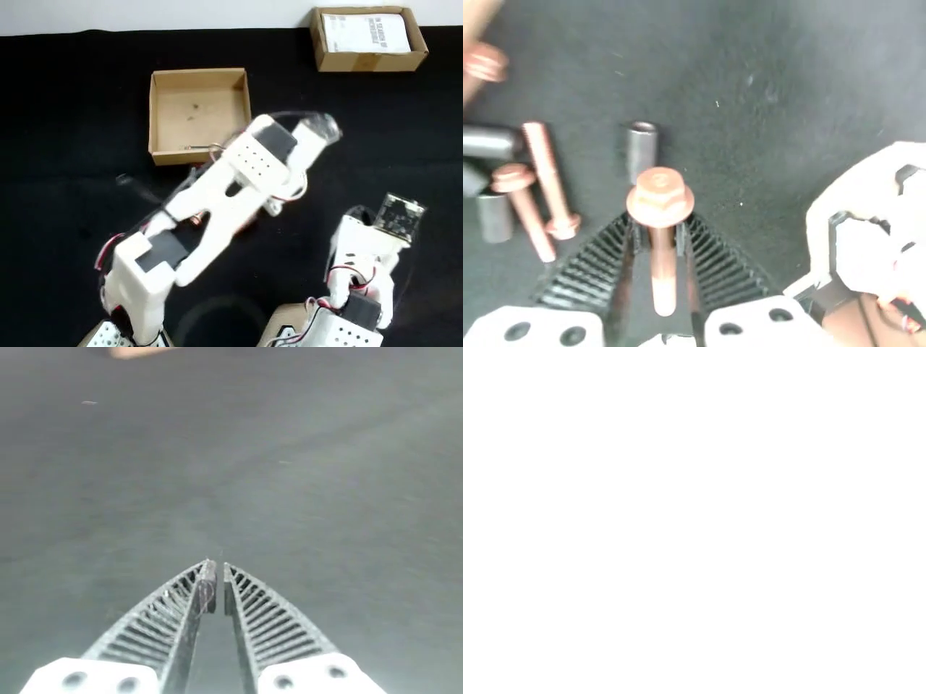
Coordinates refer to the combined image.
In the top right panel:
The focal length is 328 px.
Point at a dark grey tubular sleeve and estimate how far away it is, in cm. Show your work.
Position in the image: (642, 147)
Edge pixels: (626, 153), (656, 153)
Size in pixels = 656 − 626 = 30 px
Physical size ≈ 1.8 cm
Distance = focal length × physical size / size in pixels = 328 × 1.8 / 30 = 19.7 cm
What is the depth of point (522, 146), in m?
0.191
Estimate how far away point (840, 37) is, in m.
0.169
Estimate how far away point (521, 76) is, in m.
0.174
